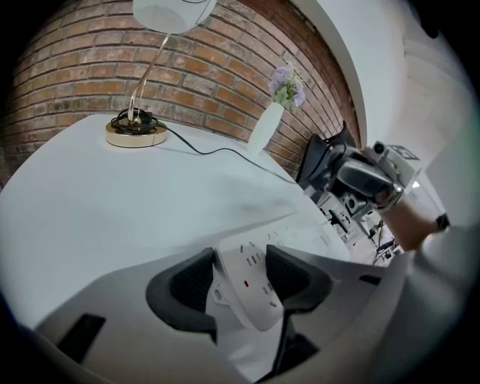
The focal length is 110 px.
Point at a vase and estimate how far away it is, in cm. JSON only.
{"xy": [268, 127], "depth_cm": 37.3}
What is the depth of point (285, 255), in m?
0.075
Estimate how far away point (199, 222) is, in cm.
13.6
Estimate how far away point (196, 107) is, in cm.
34.9
